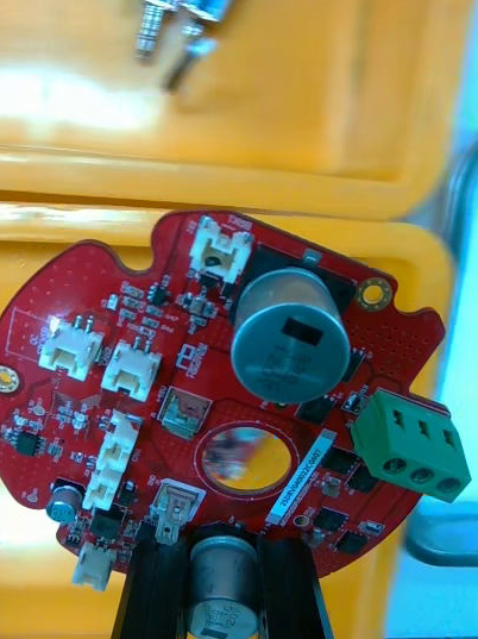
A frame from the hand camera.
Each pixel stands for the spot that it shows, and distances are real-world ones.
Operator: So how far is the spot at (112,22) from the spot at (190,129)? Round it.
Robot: 6 cm
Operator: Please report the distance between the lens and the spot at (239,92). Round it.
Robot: 23 cm
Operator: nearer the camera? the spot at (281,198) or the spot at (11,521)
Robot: the spot at (281,198)
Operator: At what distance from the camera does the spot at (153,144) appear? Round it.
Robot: 24 cm
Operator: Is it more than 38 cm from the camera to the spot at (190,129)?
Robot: no
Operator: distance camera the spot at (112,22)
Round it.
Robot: 22 cm
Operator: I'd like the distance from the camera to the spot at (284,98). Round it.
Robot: 24 cm
